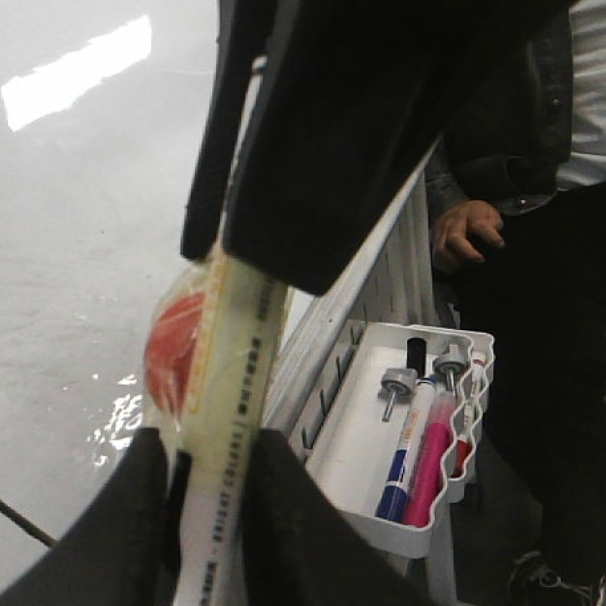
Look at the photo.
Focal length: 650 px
<question>What's the left-right separation from the fingertips to the white tray near (369, 524)? Report lengths in mm.</question>
<answer>101mm right</answer>
<question>Up-down offset from the TCP line to the white tray near (369, 524), per the wrist camera? Report lengths in mm.</question>
<answer>203mm down</answer>
